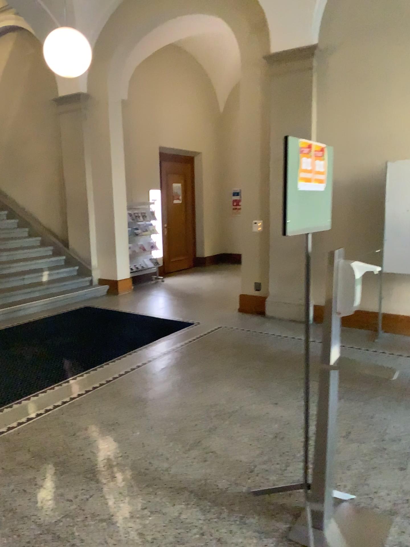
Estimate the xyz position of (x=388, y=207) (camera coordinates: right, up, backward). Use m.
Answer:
(1.96, 0.64, -4.79)

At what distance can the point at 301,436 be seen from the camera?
2963mm

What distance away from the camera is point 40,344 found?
4.82 m

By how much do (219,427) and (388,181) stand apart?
3210 mm

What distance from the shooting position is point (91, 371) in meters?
4.13

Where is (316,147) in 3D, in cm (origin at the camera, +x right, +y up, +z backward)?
(50, 53, -201)

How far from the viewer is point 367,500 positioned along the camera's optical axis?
92.7 inches

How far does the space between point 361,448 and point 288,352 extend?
1.80 metres

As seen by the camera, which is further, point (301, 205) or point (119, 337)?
point (119, 337)

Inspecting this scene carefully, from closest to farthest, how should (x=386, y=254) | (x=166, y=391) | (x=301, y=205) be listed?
(x=301, y=205) → (x=166, y=391) → (x=386, y=254)

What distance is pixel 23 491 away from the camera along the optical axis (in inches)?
97.0

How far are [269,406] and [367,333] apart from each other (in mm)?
1982

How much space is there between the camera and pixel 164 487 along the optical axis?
8.13 feet

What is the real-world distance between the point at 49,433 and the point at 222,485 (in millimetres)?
1290

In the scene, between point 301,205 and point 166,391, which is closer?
point 301,205

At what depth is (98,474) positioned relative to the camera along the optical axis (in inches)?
102

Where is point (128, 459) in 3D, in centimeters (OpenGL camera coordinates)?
(-46, -117, -275)

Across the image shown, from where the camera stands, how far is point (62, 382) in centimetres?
390

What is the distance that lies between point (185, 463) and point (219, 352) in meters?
1.94

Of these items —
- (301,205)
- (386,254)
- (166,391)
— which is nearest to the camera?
(301,205)

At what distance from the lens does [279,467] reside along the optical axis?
2.64 meters

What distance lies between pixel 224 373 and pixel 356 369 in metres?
1.15
